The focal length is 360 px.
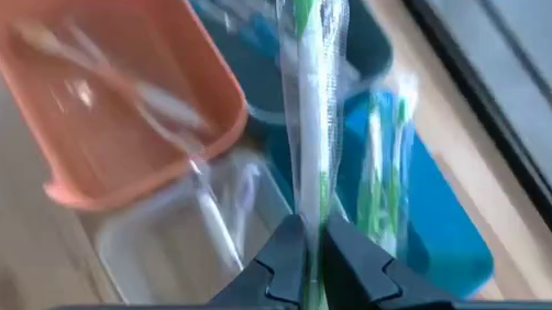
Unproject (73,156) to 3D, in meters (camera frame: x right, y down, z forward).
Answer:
(-0.164, 0.001, 0.290)

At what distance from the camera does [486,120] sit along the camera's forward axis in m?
0.396

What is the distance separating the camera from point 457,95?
1.337 feet

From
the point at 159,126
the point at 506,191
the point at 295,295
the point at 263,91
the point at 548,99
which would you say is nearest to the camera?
the point at 295,295

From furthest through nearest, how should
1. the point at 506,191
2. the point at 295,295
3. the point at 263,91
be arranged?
the point at 506,191
the point at 263,91
the point at 295,295

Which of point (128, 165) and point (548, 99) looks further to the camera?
point (548, 99)

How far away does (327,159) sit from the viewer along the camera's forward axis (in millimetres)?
103

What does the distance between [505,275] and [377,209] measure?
0.180 metres

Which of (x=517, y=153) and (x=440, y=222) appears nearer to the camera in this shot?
(x=440, y=222)

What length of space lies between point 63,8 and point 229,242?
253mm

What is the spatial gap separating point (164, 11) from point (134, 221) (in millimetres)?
179

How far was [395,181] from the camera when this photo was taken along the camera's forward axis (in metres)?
0.296

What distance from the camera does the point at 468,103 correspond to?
15.90 inches

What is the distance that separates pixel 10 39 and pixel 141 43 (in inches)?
3.98

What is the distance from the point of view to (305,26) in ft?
0.341

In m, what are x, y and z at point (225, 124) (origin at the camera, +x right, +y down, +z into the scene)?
(-0.039, -0.023, 0.280)

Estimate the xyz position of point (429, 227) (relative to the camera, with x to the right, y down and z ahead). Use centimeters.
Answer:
(14.5, 6.8, 33.1)

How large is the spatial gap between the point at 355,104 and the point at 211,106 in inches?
4.89

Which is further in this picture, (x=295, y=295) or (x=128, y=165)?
(x=128, y=165)

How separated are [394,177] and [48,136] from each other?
278mm

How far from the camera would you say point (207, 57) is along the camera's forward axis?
28.0 cm

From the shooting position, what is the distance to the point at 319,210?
9.8 cm

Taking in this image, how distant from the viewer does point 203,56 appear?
28.5 cm
